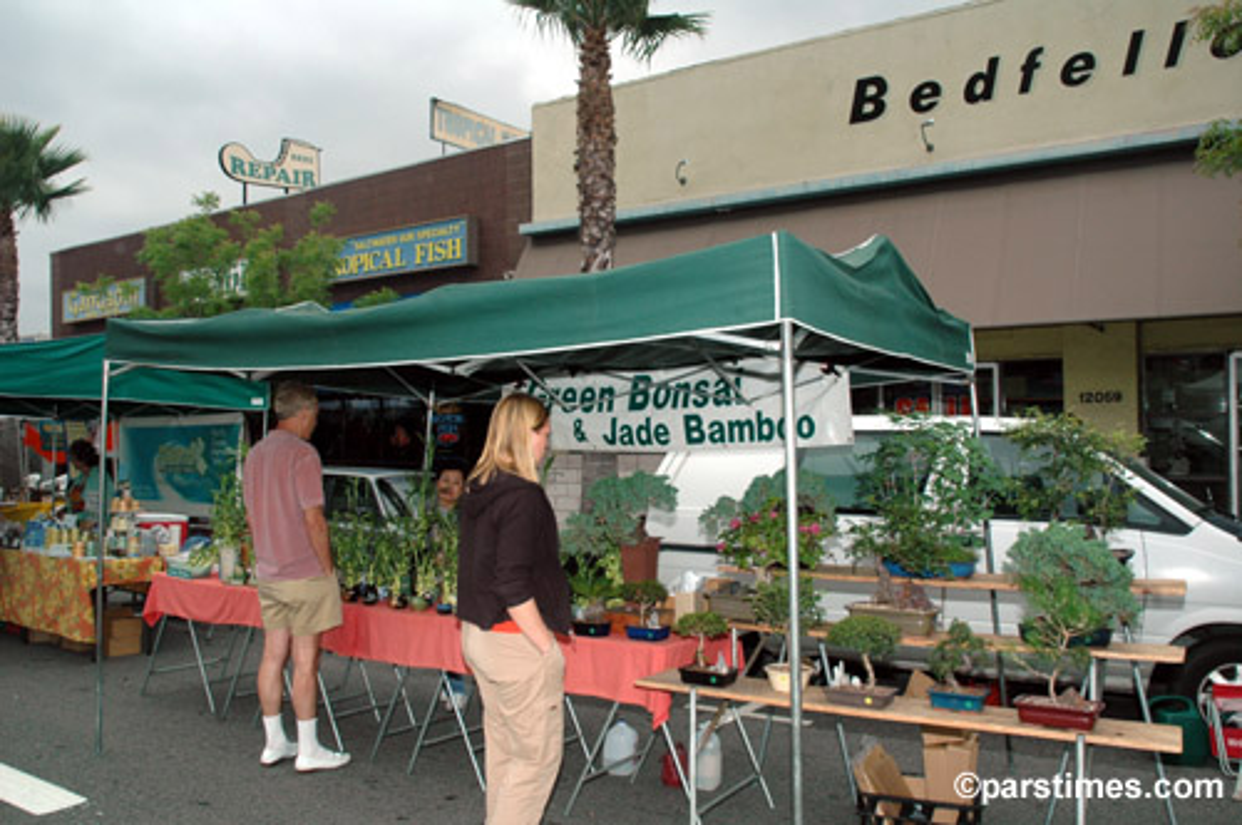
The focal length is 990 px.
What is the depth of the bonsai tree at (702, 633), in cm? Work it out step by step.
Opposite edges: (701, 610), (701, 667)
Actual span ≈ 26.4 cm
Span in the image = 667 − 610 = 57 px
Distance = focal length × actual span / span in the image = 990 × 26.4 / 57 = 458.5 cm
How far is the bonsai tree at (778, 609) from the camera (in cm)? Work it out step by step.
Opposite edges: (751, 606), (823, 606)
Actual span ≈ 32.9 cm
Span in the image = 823 − 751 = 72 px
Distance = focal length × actual span / span in the image = 990 × 32.9 / 72 = 452.4 cm
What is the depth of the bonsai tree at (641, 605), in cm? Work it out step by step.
Opposite edges: (620, 596), (668, 596)
Actual span ≈ 24.1 cm
Span in the image = 668 − 620 = 48 px
Distance = focal length × actual span / span in the image = 990 × 24.1 / 48 = 497.1 cm
